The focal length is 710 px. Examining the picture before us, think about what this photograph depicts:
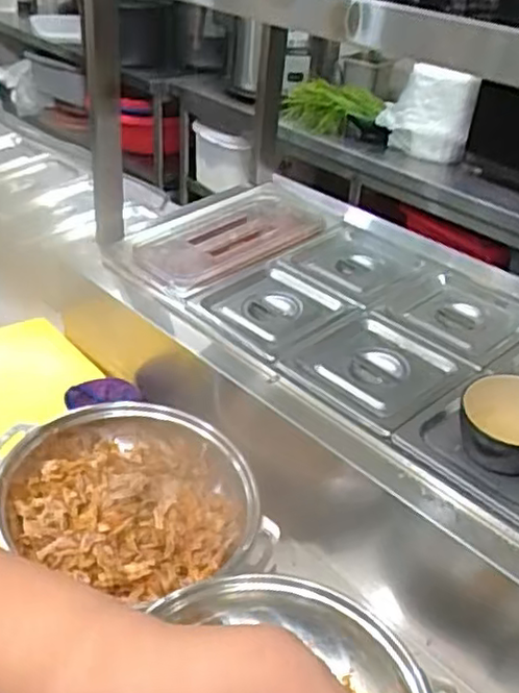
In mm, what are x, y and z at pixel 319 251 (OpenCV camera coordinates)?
(90, -141, 1094)

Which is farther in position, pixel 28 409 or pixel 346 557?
pixel 28 409

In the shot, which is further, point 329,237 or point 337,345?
point 329,237

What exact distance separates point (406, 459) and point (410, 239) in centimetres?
50.1

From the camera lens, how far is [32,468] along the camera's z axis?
83.5cm

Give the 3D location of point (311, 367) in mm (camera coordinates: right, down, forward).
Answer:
(62, 26, 853)

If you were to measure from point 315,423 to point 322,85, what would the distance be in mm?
1967

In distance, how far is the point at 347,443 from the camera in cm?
77.3

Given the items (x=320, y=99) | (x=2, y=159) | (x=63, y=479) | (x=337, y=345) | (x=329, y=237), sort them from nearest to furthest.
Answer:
(x=63, y=479) → (x=337, y=345) → (x=329, y=237) → (x=2, y=159) → (x=320, y=99)

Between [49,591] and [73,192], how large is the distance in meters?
1.395

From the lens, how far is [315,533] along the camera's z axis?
0.893 meters

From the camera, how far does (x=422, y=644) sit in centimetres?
72.9

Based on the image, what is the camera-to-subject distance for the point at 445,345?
89.4cm

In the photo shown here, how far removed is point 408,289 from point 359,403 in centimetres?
28.6

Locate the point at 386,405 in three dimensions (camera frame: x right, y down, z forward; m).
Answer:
(0.142, 0.068, 0.795)

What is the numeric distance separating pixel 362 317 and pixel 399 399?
153 mm

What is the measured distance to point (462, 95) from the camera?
7.217 feet

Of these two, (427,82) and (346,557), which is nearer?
(346,557)

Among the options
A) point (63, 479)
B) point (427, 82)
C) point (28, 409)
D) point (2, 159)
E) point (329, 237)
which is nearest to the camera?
point (63, 479)

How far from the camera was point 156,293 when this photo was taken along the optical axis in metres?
0.994

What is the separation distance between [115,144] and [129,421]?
1.449 feet

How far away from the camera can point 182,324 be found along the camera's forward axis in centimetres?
97.2

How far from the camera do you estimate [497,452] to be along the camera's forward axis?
707 millimetres
